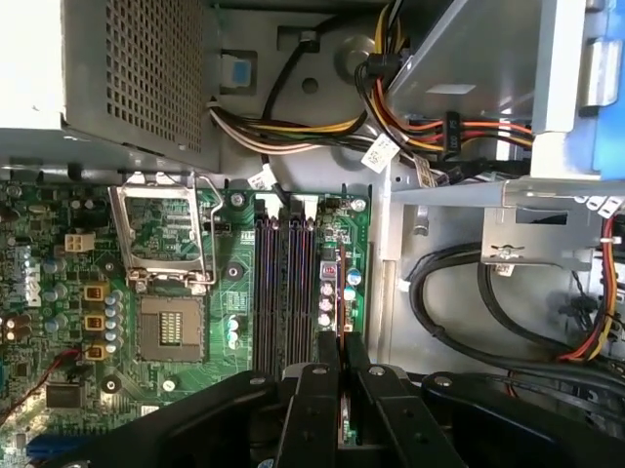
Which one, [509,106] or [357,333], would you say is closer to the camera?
[357,333]

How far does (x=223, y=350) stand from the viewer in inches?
9.32

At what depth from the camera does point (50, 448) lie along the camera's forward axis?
0.235 meters

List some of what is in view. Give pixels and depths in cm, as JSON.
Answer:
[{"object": "open silver processor socket", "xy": [167, 327], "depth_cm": 23.4}, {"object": "grey power supply box", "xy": [138, 68], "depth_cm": 12.2}, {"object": "green motherboard", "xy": [177, 370], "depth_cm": 23.7}]

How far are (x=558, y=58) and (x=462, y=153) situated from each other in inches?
6.13

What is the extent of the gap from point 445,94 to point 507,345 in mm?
175

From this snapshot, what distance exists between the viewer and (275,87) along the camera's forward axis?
0.229m

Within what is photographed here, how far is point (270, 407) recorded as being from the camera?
0.104 metres

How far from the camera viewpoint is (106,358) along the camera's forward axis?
0.235 meters

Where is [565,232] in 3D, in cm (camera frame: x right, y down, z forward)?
(12.6, -0.3, 19.0)

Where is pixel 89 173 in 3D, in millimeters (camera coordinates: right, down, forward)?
(-135, -40, 231)

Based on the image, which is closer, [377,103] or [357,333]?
[357,333]

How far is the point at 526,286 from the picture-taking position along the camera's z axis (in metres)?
0.251

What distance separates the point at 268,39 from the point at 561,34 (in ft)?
0.610

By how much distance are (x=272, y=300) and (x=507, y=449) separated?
0.508 feet

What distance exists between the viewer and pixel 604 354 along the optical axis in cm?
23.5

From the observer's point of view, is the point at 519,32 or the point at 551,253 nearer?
the point at 519,32

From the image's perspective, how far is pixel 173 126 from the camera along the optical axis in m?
0.156
